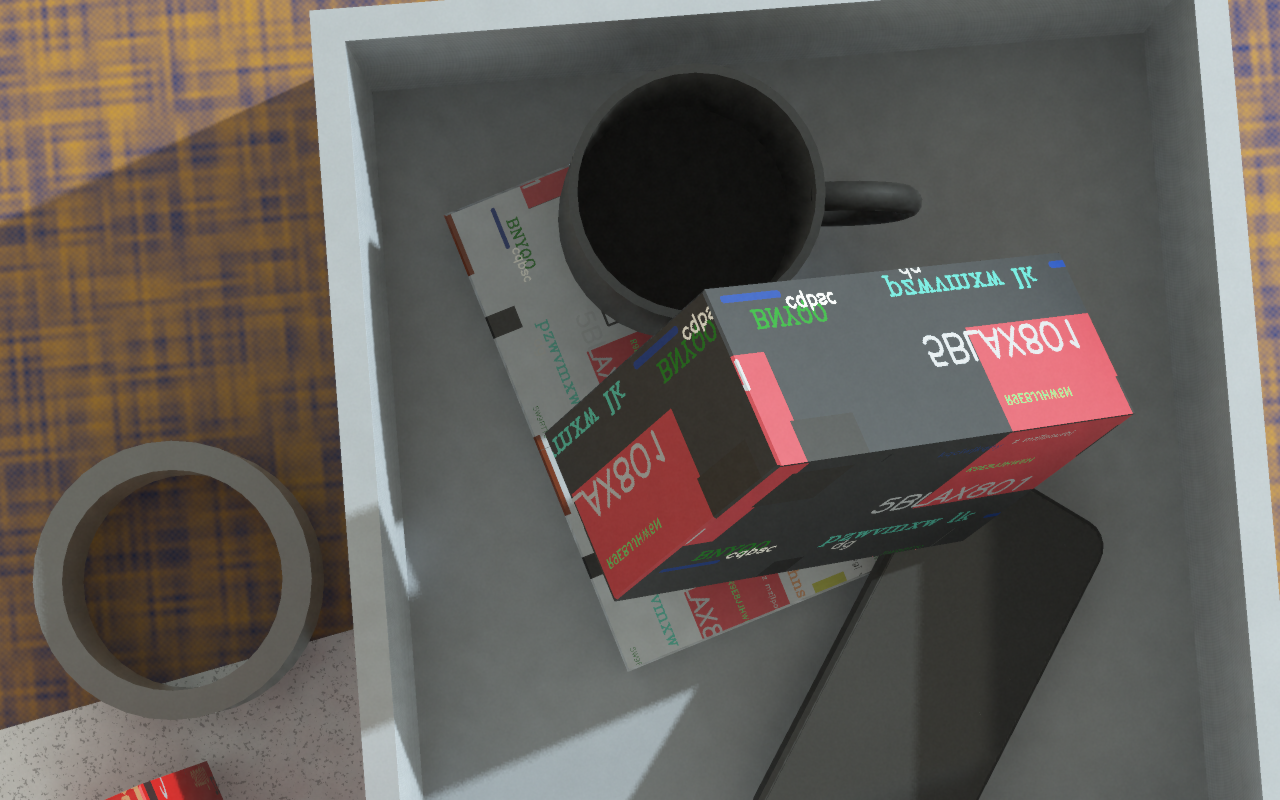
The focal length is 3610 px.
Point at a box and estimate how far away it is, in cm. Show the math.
Pixel: (834, 420)
Edges: (557, 463), (1112, 366)
Size in the image = √((1112 − 557)² + (463 − 366)²) = 563 px
Physical size ≈ 18.5 cm
Distance from the camera = focal length × physical size ÷ size in the image = 3610 × 18.5 ÷ 563 = 118.6 cm
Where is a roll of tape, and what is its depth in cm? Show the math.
Pixel: (71, 554)
Edges: (33, 580), (323, 580)
Size in the image = 323 − 33 = 290 px
Physical size ≈ 10.0 cm
Distance from the camera = focal length × physical size ÷ size in the image = 3610 × 10.0 ÷ 290 = 124.5 cm
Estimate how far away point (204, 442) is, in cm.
129.6
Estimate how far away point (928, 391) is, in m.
1.12
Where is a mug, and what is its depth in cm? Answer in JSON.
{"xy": [701, 193], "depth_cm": 125.2}
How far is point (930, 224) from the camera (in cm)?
129.5
